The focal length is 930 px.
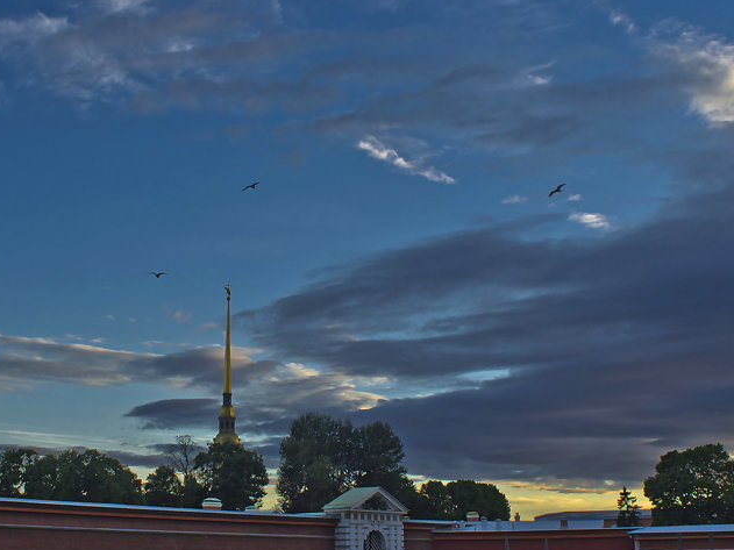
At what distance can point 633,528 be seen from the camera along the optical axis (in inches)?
2935

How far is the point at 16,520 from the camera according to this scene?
174ft

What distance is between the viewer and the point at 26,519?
175ft

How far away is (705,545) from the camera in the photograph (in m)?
71.6

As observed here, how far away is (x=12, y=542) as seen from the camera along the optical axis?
52.6 metres

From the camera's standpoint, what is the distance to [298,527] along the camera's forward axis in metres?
69.7

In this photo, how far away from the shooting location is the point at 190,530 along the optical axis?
61.7m

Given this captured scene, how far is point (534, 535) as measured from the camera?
7571cm

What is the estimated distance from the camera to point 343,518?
72262 mm
